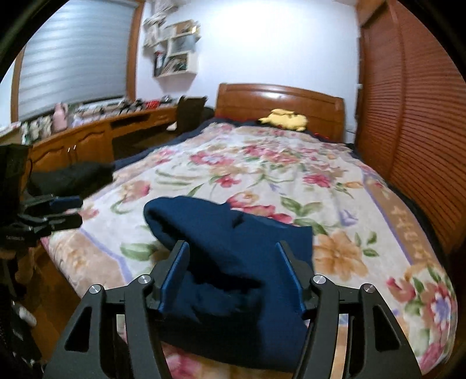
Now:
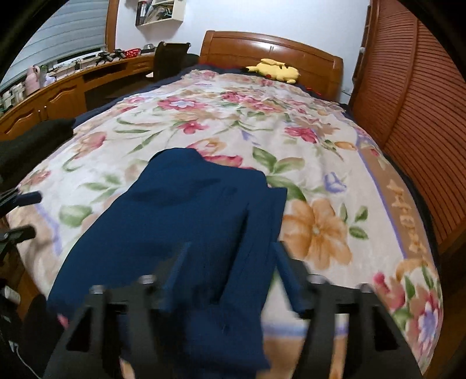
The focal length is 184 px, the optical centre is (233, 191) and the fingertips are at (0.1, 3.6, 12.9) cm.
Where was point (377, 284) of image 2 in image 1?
[389, 286]
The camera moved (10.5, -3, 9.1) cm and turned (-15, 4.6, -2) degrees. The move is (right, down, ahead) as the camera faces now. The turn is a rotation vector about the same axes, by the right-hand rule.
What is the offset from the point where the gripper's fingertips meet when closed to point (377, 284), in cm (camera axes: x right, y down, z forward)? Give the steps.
In image 1: (389, 286)
Lens distortion: too large to triangulate
Depth ≈ 18.5 cm
Right of the camera ≈ 21.6 cm
Down from the camera ≈ 13.9 cm
From the fingertips = (right, down, depth) − fingertips = (21.6, 13.9, 18.5) − (0.1, 3.6, 12.9) = (21.5, 10.3, 5.6) cm
Would the fingertips close on that exact spot? no
